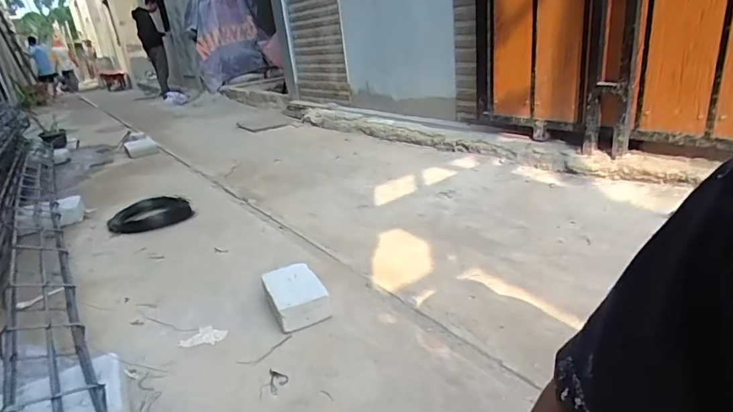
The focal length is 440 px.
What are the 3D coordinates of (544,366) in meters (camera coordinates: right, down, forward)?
(0.331, 0.300, 0.829)

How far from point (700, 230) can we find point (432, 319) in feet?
2.77

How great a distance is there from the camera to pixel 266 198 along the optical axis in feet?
6.20

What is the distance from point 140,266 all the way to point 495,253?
3.580 ft

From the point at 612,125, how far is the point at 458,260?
818mm

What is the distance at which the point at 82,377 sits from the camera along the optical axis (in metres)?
0.84

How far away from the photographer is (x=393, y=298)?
1088 mm

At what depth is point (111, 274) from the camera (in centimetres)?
137.3

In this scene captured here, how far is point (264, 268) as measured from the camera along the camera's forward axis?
1356 mm

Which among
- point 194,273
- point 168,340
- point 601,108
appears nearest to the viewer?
point 168,340

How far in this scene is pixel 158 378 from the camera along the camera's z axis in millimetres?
935

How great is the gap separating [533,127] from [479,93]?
0.32m

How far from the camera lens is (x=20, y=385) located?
0.88 meters

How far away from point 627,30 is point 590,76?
0.567ft

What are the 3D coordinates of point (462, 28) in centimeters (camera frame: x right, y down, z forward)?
(45.5, -83.9, 210.2)

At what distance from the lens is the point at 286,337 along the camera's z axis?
100.1 cm

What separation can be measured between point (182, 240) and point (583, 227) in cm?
131.7

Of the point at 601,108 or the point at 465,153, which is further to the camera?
the point at 465,153

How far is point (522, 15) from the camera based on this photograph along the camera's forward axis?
5.974 feet

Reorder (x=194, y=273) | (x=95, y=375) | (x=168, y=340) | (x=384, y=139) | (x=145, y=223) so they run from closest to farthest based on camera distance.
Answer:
1. (x=95, y=375)
2. (x=168, y=340)
3. (x=194, y=273)
4. (x=145, y=223)
5. (x=384, y=139)

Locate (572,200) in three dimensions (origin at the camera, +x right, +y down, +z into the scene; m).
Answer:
(0.678, -0.019, 1.465)
